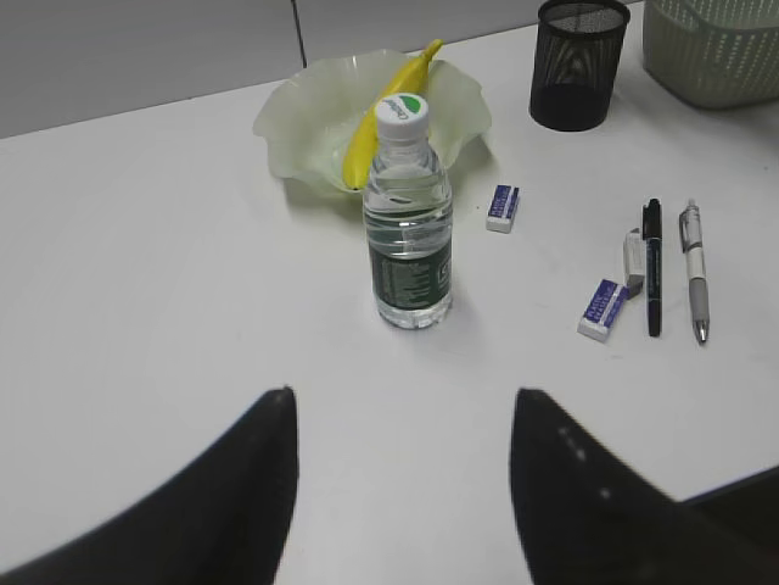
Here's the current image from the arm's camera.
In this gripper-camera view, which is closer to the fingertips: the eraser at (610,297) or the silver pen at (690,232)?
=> the eraser
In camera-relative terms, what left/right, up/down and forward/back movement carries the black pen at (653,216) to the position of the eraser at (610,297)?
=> left 5.4 centimeters; down 6.4 centimeters; back 5.3 centimeters
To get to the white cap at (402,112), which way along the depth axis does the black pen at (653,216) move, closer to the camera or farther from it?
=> closer
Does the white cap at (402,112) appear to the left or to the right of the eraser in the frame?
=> left
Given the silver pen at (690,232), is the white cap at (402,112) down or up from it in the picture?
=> up
